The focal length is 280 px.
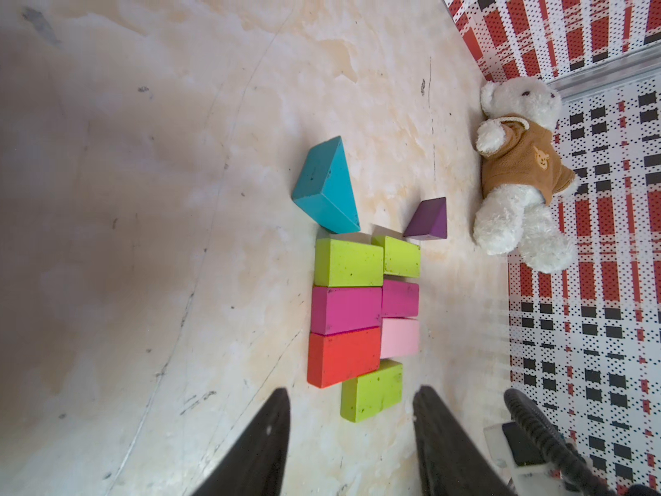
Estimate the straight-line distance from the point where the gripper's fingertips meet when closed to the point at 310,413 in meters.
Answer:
0.104

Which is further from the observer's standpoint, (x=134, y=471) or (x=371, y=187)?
(x=371, y=187)

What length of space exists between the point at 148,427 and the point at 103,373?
29 millimetres

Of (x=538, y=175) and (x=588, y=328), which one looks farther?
(x=588, y=328)

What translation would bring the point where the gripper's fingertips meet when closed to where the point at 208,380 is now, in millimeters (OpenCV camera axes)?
(-66, 11, 46)

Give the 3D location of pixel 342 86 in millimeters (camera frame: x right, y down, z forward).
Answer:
(10, -119, 218)

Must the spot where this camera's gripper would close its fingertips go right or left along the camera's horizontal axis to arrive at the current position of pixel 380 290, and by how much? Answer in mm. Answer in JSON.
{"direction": "right", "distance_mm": 32}

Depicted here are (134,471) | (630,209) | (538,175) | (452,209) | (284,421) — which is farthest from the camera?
(630,209)

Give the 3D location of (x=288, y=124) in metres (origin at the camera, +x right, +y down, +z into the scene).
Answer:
(-0.026, -0.074, 0.180)

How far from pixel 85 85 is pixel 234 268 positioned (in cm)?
9.0

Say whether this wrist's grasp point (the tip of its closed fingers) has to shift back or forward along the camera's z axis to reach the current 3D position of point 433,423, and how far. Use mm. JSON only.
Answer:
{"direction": "back", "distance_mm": 21}

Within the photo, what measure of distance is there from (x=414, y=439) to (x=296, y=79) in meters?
0.313

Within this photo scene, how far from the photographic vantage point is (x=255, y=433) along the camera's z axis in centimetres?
7.4

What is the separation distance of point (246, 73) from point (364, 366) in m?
0.191

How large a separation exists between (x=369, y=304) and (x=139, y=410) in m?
0.139

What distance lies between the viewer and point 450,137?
1.215 feet

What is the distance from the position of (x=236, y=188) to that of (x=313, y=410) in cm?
14.0

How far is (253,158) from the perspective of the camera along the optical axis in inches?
6.41

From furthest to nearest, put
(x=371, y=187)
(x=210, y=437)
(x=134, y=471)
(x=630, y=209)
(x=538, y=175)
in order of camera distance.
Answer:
(x=630, y=209), (x=538, y=175), (x=371, y=187), (x=210, y=437), (x=134, y=471)

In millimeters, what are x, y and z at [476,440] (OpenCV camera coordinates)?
(215, 264, 396)

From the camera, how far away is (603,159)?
50.5cm

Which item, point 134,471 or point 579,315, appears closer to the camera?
point 134,471

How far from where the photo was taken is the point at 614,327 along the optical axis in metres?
0.472

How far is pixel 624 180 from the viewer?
0.481m

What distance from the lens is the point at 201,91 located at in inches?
5.67

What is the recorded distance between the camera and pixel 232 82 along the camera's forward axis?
0.156m

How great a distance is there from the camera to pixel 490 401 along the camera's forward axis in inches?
17.71
